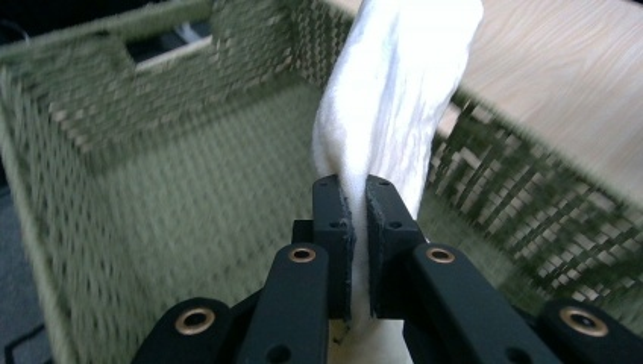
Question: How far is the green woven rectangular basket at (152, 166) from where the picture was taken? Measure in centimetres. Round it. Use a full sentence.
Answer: The photo places the green woven rectangular basket at (152, 166) at a depth of 33 cm.

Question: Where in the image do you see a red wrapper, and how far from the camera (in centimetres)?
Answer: I don't see a red wrapper.

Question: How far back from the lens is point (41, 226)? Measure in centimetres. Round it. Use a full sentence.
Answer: The z-distance from the camera to point (41, 226) is 17 cm.

